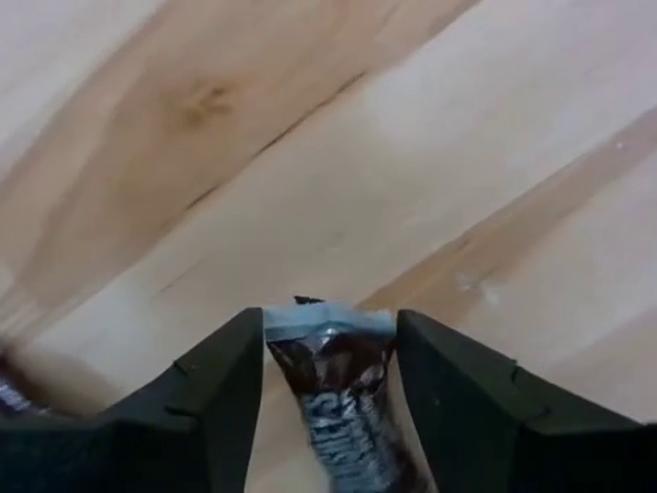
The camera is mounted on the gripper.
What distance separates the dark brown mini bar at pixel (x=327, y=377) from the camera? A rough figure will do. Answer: Approx. 10 cm
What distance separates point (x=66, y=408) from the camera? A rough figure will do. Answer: Approx. 12 cm
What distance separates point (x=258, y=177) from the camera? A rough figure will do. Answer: Approx. 11 cm
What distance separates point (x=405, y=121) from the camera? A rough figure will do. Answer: Approx. 11 cm
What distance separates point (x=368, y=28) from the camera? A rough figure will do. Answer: Approx. 10 cm
